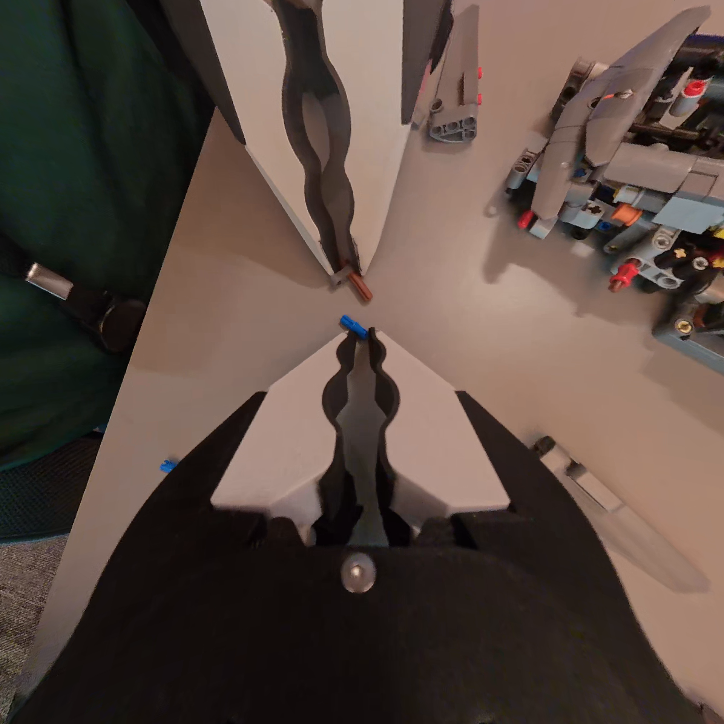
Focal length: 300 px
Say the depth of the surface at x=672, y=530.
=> It's 13.2 cm away.
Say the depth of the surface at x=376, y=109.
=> It's 10.5 cm away.
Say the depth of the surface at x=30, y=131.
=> It's 11.2 cm away.
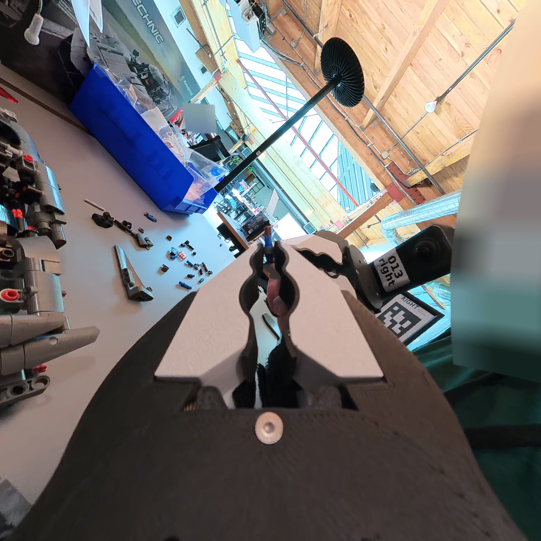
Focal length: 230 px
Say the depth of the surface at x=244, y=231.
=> It's 214.8 cm away.
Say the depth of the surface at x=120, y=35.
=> It's 43.1 cm away.
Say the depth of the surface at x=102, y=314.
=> It's 19.7 cm away.
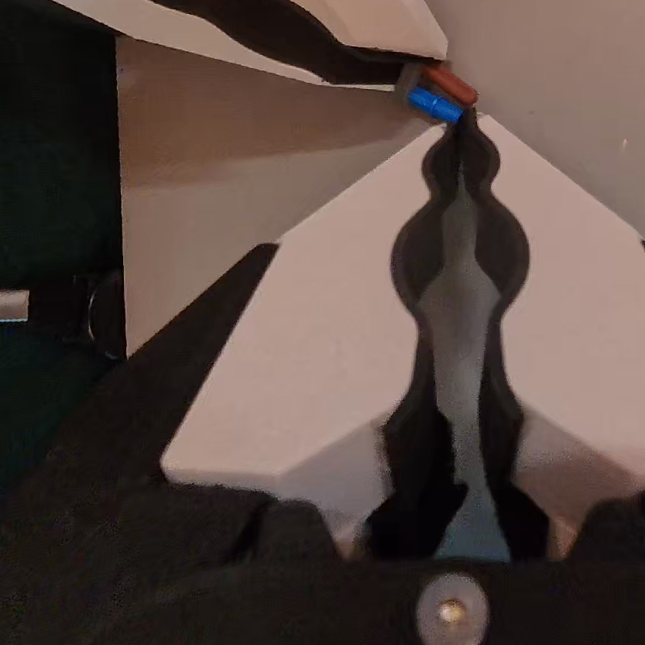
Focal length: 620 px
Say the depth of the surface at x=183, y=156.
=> It's 19.7 cm away.
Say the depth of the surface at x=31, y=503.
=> It's 7.3 cm away.
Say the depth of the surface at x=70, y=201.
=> It's 20.6 cm away.
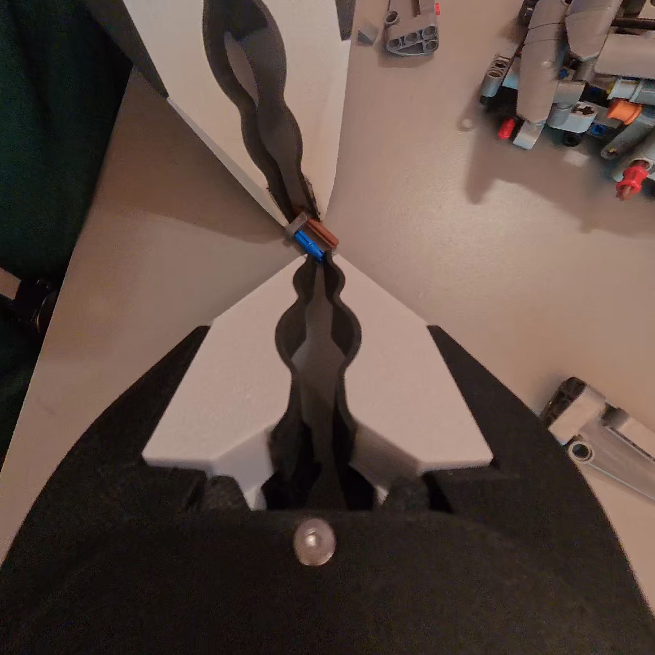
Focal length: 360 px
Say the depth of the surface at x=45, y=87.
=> It's 14.0 cm away.
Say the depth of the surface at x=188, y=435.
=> It's 6.9 cm away.
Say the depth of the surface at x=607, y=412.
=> It's 13.7 cm away.
